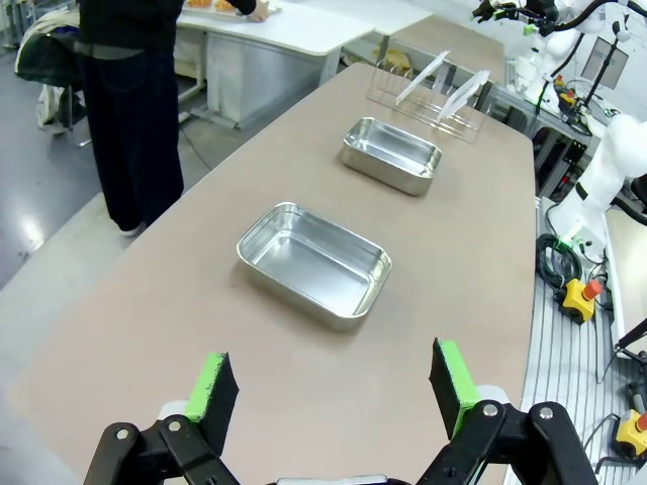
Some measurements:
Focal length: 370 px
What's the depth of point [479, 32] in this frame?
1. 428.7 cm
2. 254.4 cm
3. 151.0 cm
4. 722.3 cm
2
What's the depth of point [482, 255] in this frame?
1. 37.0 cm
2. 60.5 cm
2
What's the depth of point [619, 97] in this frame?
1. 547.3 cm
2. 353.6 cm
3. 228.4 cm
3
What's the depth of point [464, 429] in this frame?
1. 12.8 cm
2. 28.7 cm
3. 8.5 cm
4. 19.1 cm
3
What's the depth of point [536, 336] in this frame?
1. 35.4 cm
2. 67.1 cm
2
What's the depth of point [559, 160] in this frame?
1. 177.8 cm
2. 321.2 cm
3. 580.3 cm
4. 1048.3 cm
1
